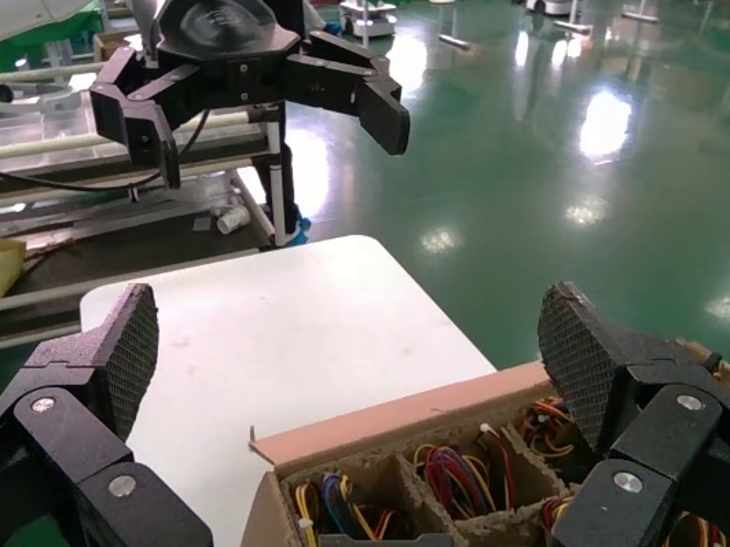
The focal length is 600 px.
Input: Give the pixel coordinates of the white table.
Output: (x=270, y=331)
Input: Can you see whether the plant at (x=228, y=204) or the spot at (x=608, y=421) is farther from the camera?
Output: I can't tell, because I don't see any plant.
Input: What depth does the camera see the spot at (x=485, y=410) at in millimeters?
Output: 472mm
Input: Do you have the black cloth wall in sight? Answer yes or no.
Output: no
